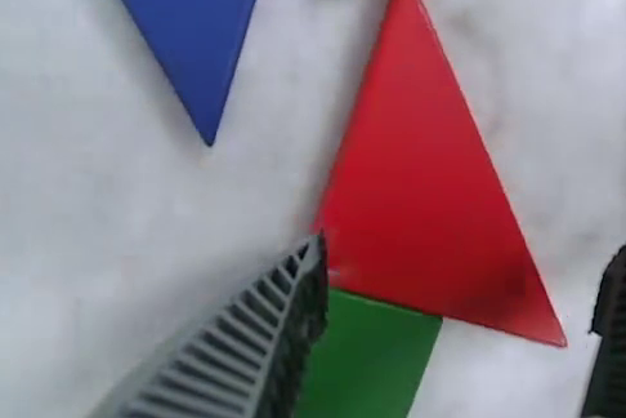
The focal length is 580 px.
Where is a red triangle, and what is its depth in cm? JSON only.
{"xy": [416, 217], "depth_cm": 13.4}
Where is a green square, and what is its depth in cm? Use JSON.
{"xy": [367, 361], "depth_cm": 13.9}
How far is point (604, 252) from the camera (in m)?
0.150
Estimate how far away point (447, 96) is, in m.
0.130
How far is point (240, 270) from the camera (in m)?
0.134
